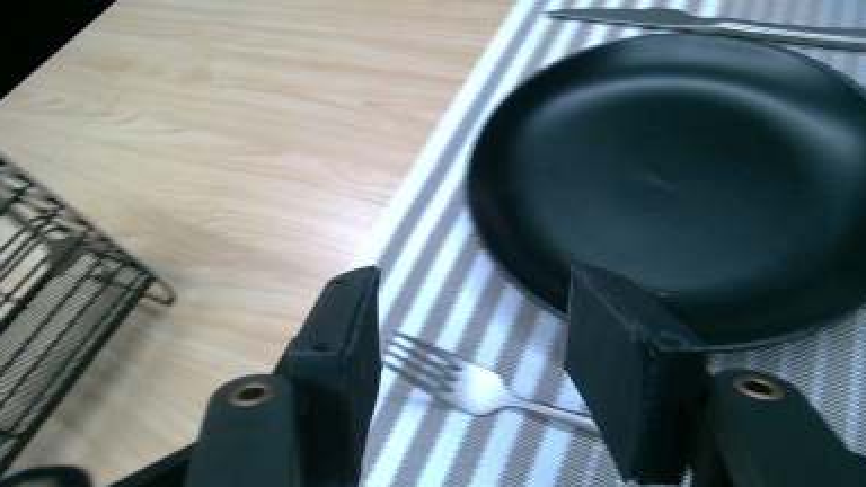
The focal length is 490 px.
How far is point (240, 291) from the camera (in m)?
0.307
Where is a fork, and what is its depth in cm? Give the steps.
Position in the image: (470, 386)
Opposite edges: (481, 416), (499, 374)
Size in pixels = √((499 − 481)² + (416 − 374)²) = 46 px
True size ≈ 2.2 cm
Depth = focal length × true size / size in pixels = 490 × 2.2 / 46 = 23.4 cm
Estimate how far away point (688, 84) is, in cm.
29.6
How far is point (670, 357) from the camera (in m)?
0.070
